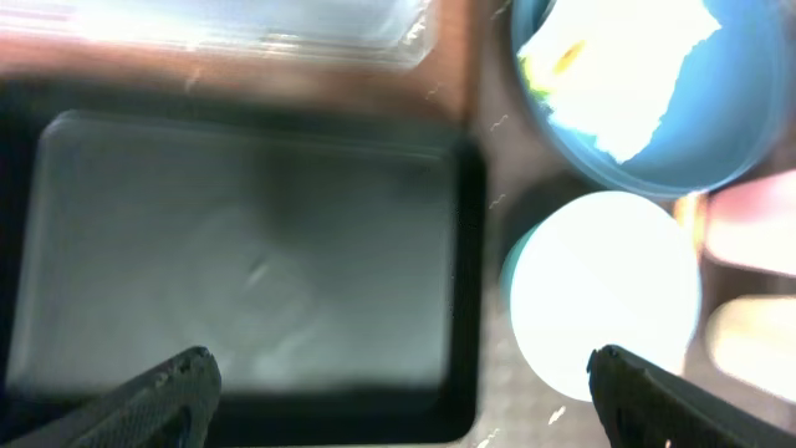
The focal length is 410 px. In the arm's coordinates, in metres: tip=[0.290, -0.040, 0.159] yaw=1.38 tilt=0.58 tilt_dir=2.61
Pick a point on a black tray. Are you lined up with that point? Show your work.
Black tray: at (253, 230)
Going straight down, the gripper lands at: (343, 298)
Offset right in the picture ≈ -0.057 m
Offset up in the picture ≈ 0.042 m
Picture right, in the arm's axes = (cos(yaw), sin(yaw)) = (cos(1.38), sin(1.38)) = (0.190, 0.982)
Picture up, in the arm's axes = (-sin(yaw), cos(yaw)) = (-0.982, 0.190)
Move = offset right × picture right + offset up × picture up = -0.057 × (0.190, 0.982) + 0.042 × (-0.982, 0.190) = (-0.052, -0.048) m
Goal = tip + move = (0.290, -0.040) + (-0.052, -0.048) = (0.238, -0.088) m
Length of the move = √((-0.052)² + (-0.048)²) = 0.071 m
Lined up (within 0.02 m)? 0.071 ≥ 0.02, so no
